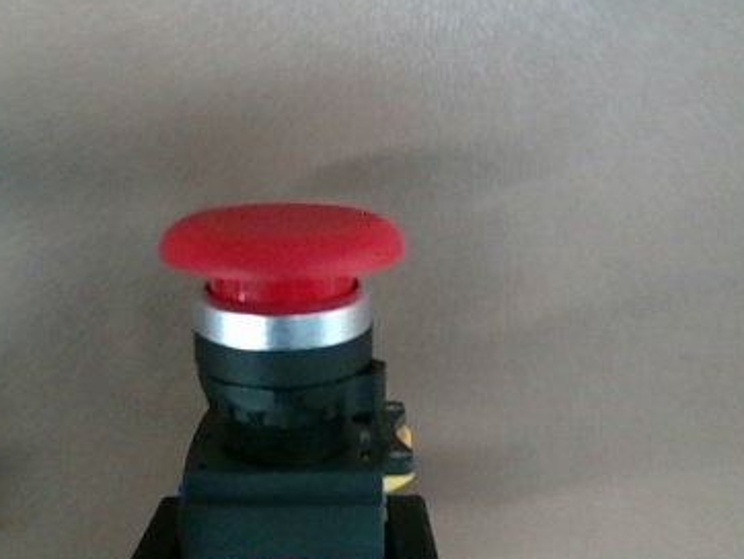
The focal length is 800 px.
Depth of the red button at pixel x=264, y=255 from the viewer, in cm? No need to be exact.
Roughly 12 cm.
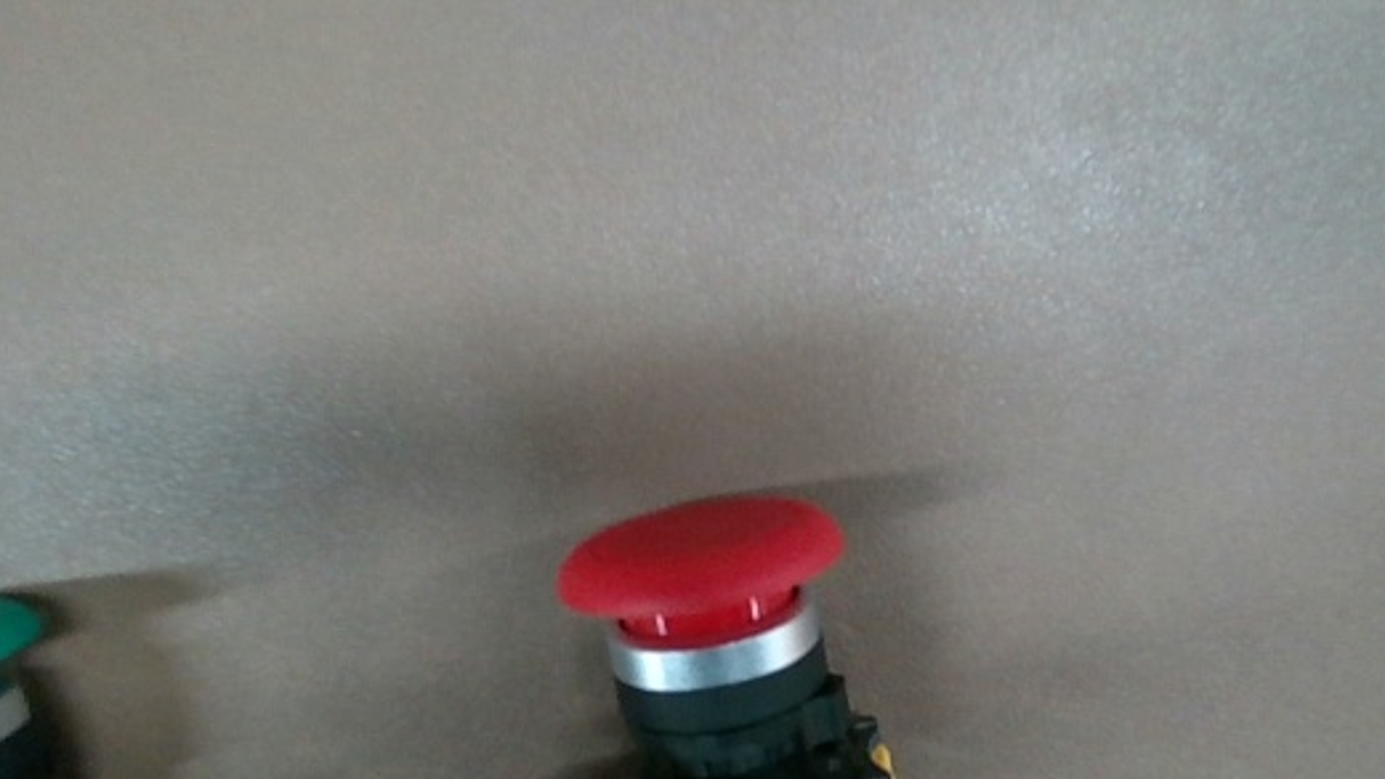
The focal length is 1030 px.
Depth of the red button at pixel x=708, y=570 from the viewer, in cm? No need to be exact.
Roughly 14 cm.
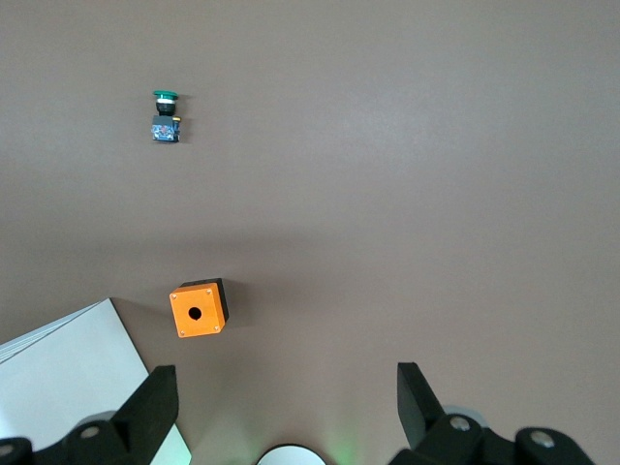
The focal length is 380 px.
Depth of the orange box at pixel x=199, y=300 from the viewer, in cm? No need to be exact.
Roughly 61 cm.
